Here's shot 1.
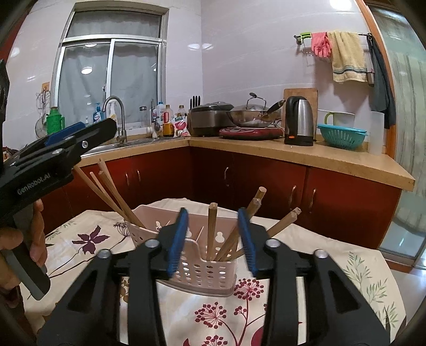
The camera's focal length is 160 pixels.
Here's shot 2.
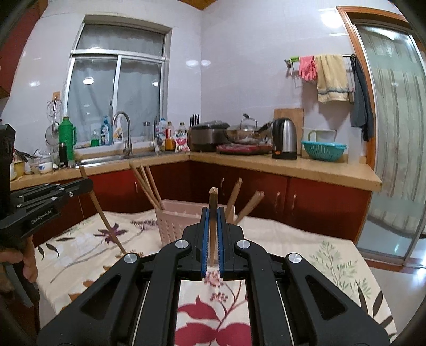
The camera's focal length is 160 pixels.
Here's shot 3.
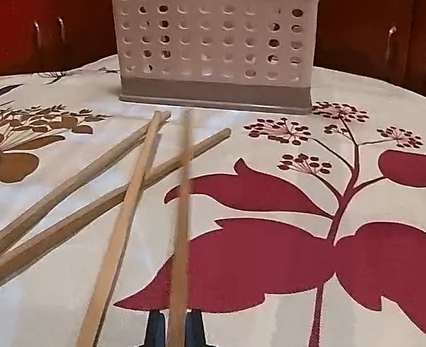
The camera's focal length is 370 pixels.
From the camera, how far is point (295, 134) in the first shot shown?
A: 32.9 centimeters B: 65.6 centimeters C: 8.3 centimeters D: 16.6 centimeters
B
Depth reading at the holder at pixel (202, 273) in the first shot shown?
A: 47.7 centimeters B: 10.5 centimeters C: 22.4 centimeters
C
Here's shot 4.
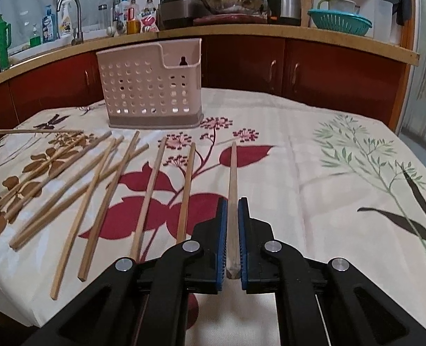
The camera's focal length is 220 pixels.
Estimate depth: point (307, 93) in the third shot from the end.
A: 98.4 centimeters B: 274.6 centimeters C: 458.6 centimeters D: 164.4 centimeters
A
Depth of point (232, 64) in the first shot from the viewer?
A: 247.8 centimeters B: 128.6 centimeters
B
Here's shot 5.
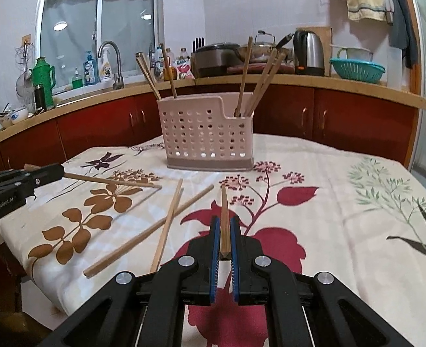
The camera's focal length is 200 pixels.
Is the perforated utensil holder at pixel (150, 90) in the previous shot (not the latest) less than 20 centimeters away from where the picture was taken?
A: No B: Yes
A
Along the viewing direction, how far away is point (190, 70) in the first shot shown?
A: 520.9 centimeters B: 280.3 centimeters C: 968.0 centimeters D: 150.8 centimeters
D
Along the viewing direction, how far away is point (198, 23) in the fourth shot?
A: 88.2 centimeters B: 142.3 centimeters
A
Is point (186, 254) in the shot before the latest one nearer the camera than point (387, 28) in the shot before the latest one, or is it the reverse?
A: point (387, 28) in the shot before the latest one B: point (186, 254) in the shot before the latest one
B
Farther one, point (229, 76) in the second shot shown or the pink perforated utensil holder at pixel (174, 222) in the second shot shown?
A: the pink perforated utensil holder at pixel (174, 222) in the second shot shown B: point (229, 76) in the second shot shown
B
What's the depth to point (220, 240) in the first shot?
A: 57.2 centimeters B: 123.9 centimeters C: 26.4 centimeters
C
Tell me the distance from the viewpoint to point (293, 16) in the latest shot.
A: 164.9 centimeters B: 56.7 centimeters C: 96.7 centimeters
C
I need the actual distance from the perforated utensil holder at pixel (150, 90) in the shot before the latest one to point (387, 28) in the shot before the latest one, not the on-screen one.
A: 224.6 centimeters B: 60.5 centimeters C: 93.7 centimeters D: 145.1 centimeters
C
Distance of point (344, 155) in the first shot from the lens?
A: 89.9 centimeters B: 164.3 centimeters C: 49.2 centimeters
C
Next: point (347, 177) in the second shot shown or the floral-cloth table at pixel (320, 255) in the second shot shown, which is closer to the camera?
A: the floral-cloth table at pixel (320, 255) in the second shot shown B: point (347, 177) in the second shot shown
A
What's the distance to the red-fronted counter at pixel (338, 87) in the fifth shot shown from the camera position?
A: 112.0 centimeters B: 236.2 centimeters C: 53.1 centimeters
C
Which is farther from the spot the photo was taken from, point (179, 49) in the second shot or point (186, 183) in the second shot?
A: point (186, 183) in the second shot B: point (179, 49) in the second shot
B
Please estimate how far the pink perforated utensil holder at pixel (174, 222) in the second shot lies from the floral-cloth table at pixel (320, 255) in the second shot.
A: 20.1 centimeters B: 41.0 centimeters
B
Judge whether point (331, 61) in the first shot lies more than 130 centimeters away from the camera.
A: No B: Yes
A
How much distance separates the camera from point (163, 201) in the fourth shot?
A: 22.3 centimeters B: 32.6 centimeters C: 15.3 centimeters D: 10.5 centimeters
A
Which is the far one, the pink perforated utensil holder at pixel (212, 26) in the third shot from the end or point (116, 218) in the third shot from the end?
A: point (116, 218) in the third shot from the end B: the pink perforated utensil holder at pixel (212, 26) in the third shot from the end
B
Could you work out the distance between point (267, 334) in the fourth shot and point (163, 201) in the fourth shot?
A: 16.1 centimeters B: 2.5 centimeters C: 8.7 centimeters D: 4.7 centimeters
A
